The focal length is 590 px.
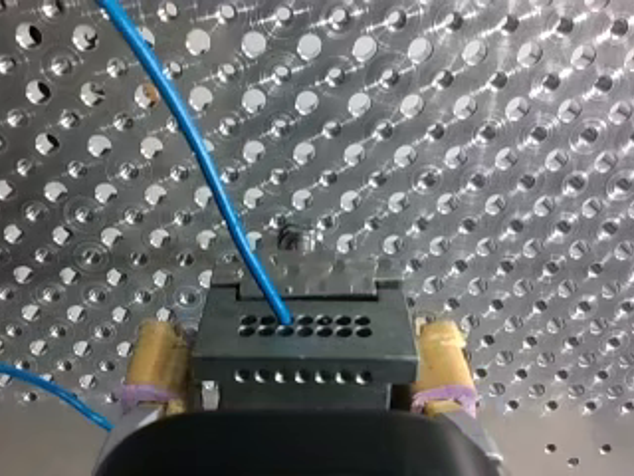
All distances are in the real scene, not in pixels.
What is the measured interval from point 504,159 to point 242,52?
10.9cm

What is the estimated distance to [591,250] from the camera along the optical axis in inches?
10.30

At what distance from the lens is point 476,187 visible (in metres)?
0.24

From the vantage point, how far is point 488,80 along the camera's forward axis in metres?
0.23

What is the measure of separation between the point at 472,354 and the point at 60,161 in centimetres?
20.1

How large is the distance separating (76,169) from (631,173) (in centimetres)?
22.0

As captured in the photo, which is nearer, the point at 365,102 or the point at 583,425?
the point at 365,102

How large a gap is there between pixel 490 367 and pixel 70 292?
0.20 metres

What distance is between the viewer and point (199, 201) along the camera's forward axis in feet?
0.79

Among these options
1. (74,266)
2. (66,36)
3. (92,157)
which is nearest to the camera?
(66,36)

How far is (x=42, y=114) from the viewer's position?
222 millimetres

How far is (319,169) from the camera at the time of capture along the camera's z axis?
0.782ft

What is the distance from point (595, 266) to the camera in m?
0.27

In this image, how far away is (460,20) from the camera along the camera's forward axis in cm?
21.5

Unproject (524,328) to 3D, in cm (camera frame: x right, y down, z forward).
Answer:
(9.5, 4.2, 27.9)

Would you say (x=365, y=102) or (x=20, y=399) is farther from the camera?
(x=20, y=399)

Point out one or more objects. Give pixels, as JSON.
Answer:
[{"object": "black connector", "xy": [306, 334]}, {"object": "cable", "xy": [197, 149]}]

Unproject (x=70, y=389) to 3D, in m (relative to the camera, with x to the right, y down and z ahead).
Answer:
(-0.120, 0.074, 0.284)
